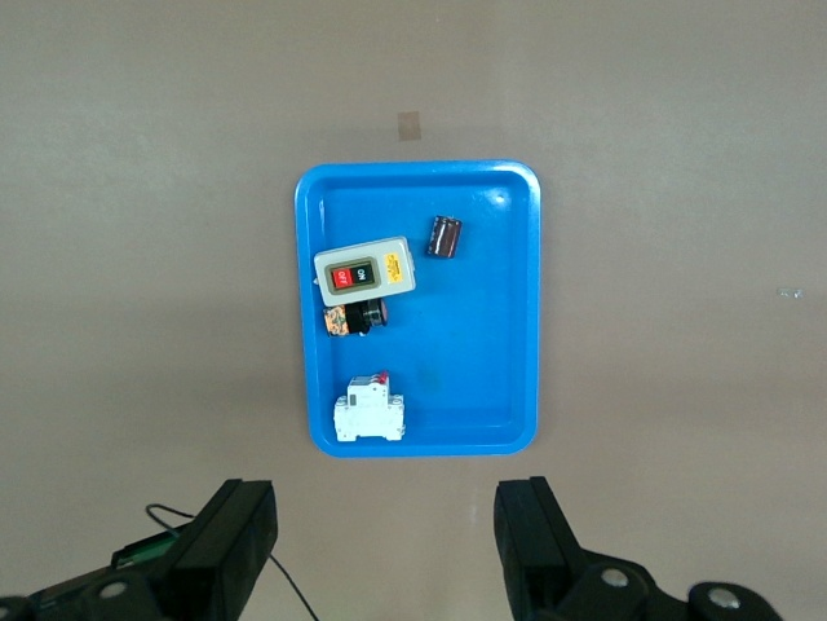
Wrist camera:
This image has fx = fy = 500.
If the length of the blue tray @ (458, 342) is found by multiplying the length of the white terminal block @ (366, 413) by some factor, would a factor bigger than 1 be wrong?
No
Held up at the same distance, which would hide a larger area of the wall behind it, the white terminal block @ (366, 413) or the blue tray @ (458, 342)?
The blue tray
